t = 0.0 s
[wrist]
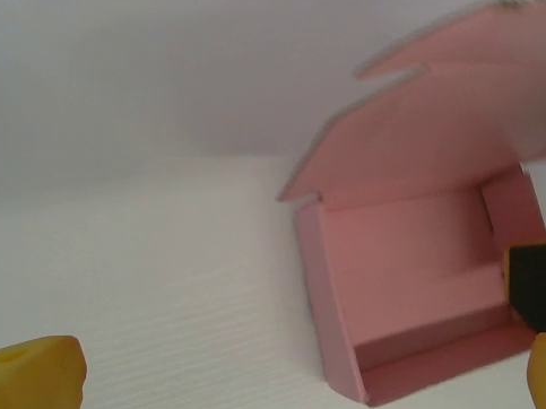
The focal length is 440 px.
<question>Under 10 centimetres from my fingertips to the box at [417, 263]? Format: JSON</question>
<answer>{"answer": false}</answer>
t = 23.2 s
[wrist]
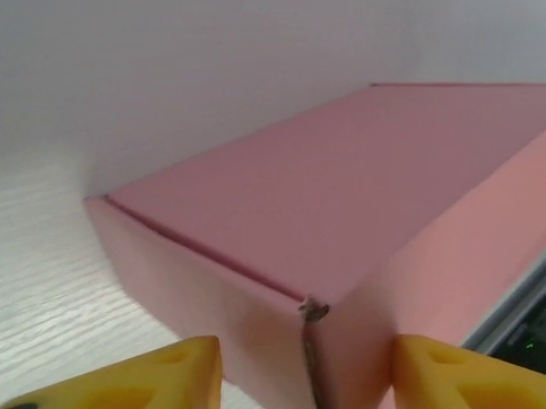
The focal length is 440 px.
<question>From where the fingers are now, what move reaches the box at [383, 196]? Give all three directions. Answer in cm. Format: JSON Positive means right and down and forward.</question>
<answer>{"right_cm": 2.0, "down_cm": -2.5, "forward_cm": 2.7}</answer>
